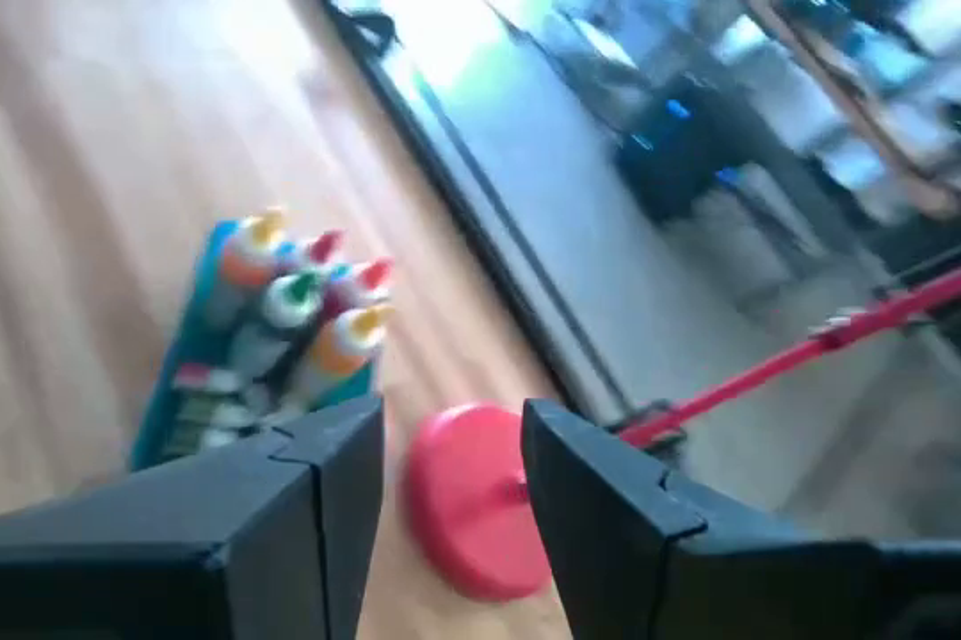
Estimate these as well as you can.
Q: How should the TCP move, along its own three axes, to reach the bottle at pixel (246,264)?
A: 10.5 centimetres to the left; 3.3 centimetres down; 23.6 centimetres forward
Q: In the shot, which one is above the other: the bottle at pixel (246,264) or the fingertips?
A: the bottle at pixel (246,264)
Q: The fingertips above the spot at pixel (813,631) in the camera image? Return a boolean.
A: true
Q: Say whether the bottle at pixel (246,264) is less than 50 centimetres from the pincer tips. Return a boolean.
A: true
